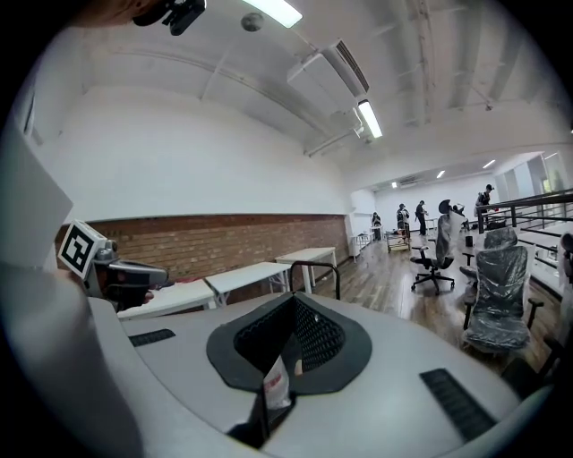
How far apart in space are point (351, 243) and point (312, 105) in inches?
141.72

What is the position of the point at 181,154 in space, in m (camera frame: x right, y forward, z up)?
(-1.179, 1.076, 0.774)

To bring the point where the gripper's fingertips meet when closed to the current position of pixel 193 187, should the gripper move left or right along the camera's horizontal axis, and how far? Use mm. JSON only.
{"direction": "left", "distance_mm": 1015}

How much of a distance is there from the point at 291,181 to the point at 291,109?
1205 millimetres

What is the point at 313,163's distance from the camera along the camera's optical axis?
2.875 meters

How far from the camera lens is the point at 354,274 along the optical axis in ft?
8.762

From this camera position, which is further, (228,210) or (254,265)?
(254,265)

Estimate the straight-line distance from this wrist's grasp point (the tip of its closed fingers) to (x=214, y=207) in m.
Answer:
1.502

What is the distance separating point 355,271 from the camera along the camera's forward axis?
2.809 m

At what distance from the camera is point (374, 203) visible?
5.529 metres

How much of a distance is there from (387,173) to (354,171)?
3.090ft

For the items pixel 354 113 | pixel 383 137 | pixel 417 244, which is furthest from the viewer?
pixel 417 244

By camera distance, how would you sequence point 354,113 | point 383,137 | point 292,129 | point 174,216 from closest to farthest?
point 174,216
point 354,113
point 292,129
point 383,137

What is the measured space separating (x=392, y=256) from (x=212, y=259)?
4157 millimetres

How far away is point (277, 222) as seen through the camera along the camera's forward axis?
2.116 meters

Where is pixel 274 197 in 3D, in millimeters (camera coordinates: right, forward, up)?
(-277, 1944, 449)

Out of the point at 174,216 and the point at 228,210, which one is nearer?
the point at 174,216

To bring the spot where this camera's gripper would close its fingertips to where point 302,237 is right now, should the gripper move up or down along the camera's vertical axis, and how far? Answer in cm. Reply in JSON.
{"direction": "down", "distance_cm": 12.8}

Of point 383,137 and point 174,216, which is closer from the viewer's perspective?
point 174,216

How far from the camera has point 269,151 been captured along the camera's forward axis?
1988 mm

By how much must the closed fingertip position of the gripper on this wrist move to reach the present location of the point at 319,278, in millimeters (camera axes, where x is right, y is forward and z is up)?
(543, 2574, -1007)

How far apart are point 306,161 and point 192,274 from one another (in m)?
2.767

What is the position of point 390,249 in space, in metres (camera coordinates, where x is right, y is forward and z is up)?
(3.024, 3.645, -0.666)

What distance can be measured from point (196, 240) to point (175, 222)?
0.957 ft

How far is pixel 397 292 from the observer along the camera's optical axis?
157.0 cm

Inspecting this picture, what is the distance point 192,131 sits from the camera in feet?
3.752

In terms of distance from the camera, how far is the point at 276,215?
210.4 centimetres
